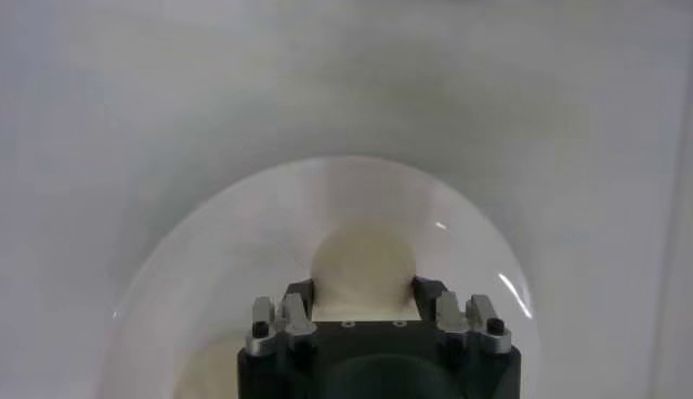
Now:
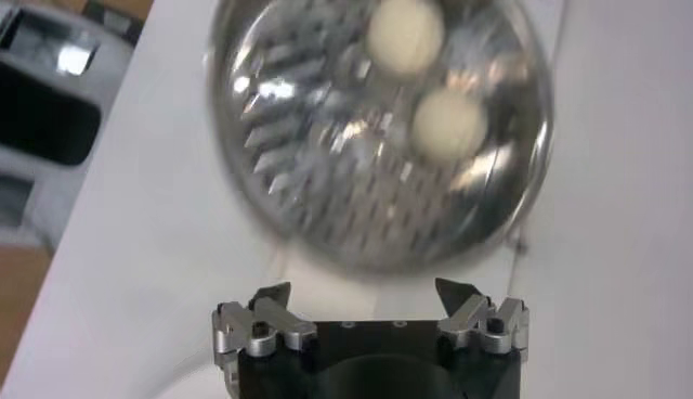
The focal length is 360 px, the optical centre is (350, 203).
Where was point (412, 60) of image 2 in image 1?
out of view
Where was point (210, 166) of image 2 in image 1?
out of view
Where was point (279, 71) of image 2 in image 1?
out of view
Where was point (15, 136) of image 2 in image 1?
out of view
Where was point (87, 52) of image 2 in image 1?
out of view
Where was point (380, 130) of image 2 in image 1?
out of view
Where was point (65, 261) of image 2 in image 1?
out of view
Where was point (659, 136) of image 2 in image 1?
out of view
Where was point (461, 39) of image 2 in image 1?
out of view
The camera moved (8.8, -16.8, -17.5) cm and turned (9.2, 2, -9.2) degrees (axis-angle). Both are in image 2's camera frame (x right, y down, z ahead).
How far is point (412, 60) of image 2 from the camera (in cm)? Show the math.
Match in image 1: out of view, so can't triangulate
Depth ≈ 32.8 cm
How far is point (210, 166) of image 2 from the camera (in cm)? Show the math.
Match in image 1: out of view, so can't triangulate
Depth ≈ 45.1 cm
